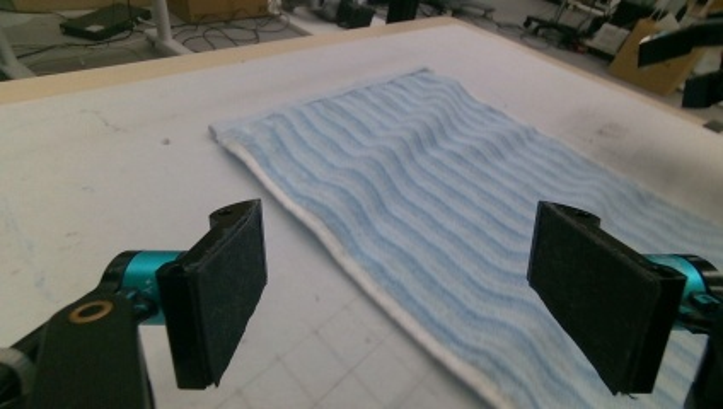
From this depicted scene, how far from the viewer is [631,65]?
2.48 metres

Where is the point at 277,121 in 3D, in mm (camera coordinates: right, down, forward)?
(-67, -66, 294)

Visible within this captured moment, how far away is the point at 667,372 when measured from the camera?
184mm

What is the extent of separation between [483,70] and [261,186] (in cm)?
35.0

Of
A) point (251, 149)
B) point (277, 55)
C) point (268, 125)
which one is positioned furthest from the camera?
point (277, 55)

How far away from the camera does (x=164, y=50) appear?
5.602 feet

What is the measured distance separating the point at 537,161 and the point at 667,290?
0.923 feet

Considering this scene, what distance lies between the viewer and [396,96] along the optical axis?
1.191 feet

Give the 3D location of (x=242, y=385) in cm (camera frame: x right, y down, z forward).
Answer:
(-4.7, 7.2, 14.7)

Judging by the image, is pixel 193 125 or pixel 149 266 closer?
pixel 149 266

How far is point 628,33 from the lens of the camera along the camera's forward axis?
2.69m

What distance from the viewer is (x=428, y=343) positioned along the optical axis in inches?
6.85

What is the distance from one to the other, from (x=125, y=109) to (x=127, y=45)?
6.177ft

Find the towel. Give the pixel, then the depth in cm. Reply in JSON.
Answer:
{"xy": [442, 196], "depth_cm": 26.0}

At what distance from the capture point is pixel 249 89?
1.074ft

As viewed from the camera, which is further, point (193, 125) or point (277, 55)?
point (277, 55)

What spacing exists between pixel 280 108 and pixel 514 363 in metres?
0.25

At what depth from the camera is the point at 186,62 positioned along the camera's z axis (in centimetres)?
34.8
